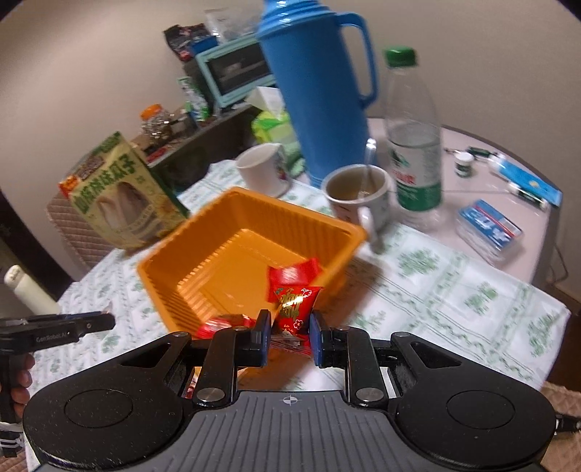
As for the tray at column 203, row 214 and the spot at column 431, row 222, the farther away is the tray at column 203, row 214.
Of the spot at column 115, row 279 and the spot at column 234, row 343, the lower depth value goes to the spot at column 234, row 343.
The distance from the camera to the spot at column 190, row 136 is 1007 mm.
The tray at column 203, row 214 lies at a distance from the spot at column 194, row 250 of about 59 mm.
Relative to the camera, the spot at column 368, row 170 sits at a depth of 346 mm.
